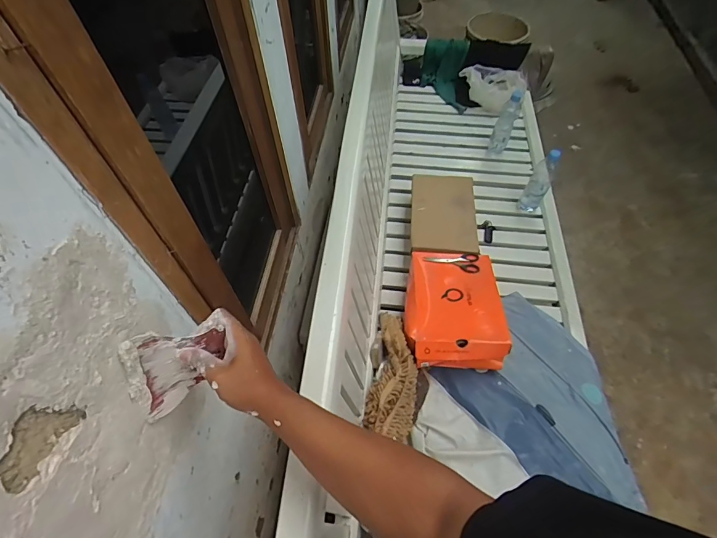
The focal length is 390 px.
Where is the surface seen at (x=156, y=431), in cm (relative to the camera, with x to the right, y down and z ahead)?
(-24.6, 19.7, 47.5)

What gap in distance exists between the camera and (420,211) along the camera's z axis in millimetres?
1225

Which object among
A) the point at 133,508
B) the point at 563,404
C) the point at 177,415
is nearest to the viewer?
the point at 133,508

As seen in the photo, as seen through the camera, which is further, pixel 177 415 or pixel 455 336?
pixel 455 336

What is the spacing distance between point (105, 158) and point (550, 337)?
1.096 m

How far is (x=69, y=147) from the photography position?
1.050ft

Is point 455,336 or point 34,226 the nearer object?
point 34,226

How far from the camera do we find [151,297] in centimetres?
44.9

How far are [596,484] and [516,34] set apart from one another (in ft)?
7.286

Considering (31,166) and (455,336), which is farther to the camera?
(455,336)

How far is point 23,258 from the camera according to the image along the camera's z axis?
286mm

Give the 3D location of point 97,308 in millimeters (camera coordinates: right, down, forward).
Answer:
(-245, 37, 367)

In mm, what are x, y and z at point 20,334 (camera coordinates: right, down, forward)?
(-250, 48, 289)

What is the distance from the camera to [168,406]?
0.473 metres

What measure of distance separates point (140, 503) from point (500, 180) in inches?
57.00

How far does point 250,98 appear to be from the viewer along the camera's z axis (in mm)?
732

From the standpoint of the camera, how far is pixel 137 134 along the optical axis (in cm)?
42.0

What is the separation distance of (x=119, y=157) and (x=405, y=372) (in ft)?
2.251

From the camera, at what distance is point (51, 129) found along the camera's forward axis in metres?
0.303

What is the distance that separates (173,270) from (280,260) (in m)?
0.519

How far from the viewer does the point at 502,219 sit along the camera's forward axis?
1.408 m

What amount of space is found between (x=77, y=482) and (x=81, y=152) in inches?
11.73

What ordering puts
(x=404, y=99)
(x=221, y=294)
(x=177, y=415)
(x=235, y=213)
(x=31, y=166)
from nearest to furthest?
1. (x=31, y=166)
2. (x=177, y=415)
3. (x=221, y=294)
4. (x=235, y=213)
5. (x=404, y=99)
